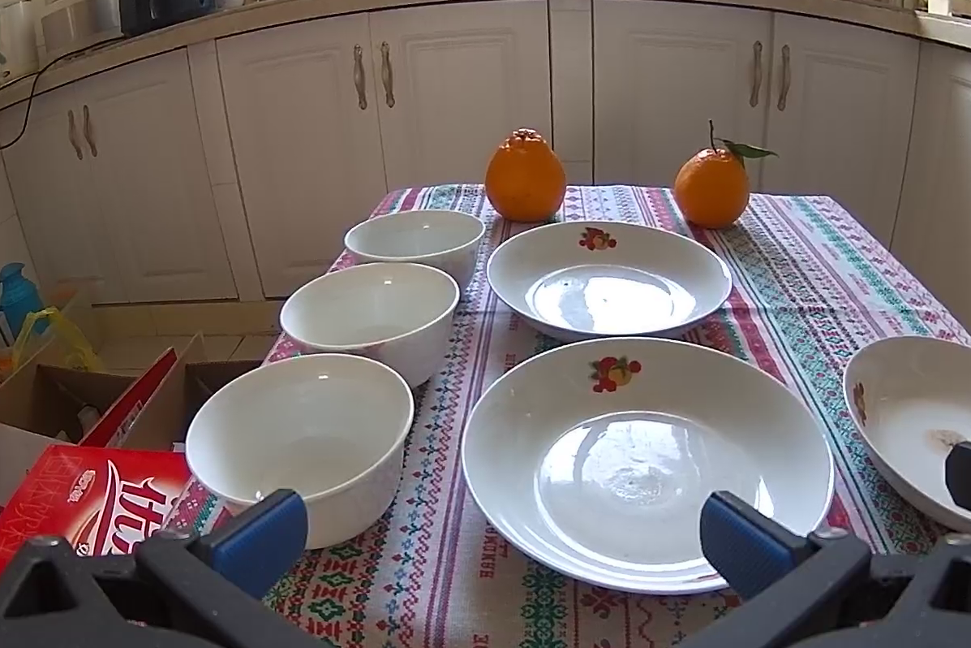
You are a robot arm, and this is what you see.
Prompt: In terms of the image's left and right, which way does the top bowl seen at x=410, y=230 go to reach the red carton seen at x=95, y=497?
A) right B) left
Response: B) left

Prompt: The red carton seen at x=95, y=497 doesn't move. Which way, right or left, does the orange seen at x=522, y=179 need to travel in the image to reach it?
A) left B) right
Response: A) left

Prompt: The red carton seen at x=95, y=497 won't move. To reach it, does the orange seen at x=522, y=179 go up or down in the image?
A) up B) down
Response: B) down

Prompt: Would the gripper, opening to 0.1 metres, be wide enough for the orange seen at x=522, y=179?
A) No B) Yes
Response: B) Yes

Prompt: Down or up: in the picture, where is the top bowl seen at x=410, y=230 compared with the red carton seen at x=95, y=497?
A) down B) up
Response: B) up

